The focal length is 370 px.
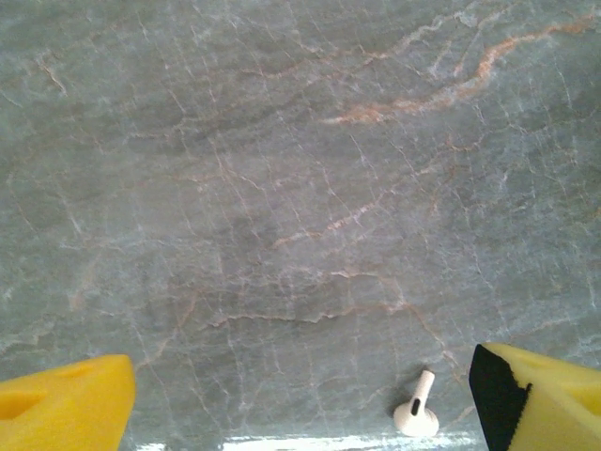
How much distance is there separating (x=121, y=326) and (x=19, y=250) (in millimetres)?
59

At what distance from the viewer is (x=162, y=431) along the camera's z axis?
0.578ft

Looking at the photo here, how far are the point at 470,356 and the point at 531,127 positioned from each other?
0.13m

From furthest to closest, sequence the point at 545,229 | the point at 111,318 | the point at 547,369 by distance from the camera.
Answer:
the point at 545,229 > the point at 111,318 > the point at 547,369

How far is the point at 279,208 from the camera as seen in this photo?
187 mm

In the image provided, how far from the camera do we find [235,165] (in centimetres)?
18.5

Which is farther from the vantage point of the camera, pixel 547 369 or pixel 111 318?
pixel 111 318

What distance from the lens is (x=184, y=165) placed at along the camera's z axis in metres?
0.18

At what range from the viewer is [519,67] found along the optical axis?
20.7 cm

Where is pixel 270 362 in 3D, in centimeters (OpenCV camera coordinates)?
(-1.2, 6.8, 18.4)

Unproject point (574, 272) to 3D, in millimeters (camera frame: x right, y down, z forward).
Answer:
(158, 26, 208)

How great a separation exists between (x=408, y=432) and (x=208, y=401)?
99mm

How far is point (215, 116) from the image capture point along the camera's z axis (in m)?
0.18

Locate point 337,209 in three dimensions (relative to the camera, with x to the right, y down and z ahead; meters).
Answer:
(0.021, -0.009, 0.191)

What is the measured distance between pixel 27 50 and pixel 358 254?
188 mm

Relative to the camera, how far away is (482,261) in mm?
201

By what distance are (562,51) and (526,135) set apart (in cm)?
5.5

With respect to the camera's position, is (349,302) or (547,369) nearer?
(547,369)

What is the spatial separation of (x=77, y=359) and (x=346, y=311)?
131 millimetres

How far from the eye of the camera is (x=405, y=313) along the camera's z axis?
194mm

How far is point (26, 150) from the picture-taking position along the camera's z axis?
0.565ft

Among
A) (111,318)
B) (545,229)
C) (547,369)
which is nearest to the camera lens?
(547,369)

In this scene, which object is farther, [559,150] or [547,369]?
[559,150]
